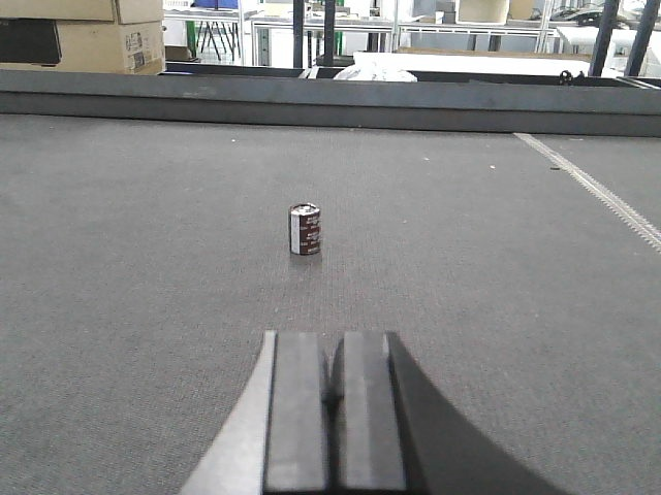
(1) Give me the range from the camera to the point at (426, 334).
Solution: Looks like 37.3 cm.
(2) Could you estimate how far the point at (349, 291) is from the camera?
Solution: 42.3 cm, roughly.
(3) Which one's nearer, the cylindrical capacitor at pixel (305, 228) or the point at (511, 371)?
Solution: Closer: the point at (511, 371)
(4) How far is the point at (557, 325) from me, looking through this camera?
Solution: The point at (557, 325) sits about 39.0 cm away.
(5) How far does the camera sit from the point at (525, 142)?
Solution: 85.3 cm, roughly.
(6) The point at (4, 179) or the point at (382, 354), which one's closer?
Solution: The point at (382, 354) is closer.
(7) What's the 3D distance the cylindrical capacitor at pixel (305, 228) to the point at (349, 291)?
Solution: Around 7.8 cm, point to point.
